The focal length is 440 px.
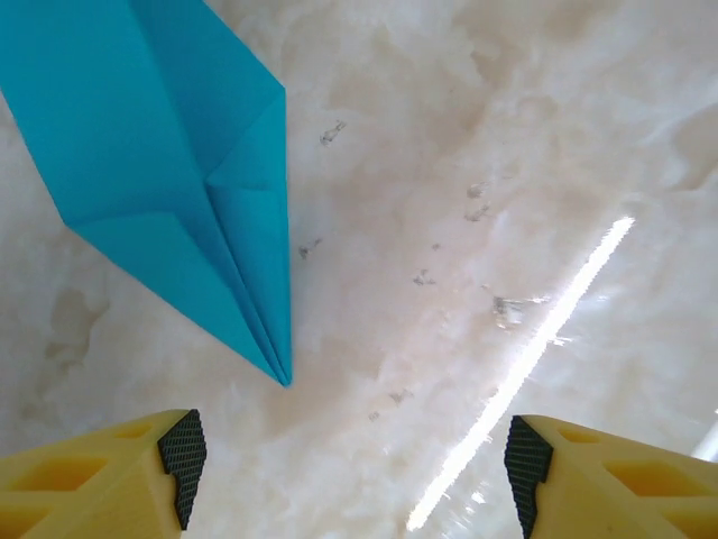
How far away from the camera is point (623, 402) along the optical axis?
19.7cm

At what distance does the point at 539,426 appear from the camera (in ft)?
0.270

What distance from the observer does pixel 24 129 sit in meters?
0.209

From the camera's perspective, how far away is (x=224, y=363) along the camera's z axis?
216mm

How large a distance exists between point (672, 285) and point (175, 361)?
0.234 meters

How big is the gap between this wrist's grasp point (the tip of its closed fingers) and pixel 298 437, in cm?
13.1

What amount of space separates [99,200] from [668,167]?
25.8 centimetres

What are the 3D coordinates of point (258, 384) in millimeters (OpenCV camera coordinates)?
(-45, 54, 215)

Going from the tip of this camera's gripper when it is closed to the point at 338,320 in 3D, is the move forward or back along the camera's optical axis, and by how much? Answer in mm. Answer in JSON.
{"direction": "forward", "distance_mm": 115}

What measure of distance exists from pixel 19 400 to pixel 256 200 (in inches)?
6.62

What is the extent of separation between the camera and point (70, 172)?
20.7 centimetres

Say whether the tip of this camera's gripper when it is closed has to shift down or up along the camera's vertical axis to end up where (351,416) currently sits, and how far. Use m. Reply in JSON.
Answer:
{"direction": "down", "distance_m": 0.034}

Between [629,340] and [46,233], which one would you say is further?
[46,233]

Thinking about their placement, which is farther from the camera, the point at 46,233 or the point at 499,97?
the point at 46,233

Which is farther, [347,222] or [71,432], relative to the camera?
[71,432]

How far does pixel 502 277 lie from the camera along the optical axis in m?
0.200

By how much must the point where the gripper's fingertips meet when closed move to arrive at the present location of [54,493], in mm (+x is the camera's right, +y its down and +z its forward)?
(-41, -4, -34)

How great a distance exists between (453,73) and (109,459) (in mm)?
195

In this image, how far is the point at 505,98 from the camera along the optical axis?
0.644 ft

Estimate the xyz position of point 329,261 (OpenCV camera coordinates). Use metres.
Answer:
(-0.010, -0.006, 0.208)

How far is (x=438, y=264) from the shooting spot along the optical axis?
0.666ft

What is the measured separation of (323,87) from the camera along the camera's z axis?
0.671 ft

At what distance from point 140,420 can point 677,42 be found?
244 millimetres

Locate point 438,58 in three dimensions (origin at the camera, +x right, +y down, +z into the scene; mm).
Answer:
(39, -97, 199)
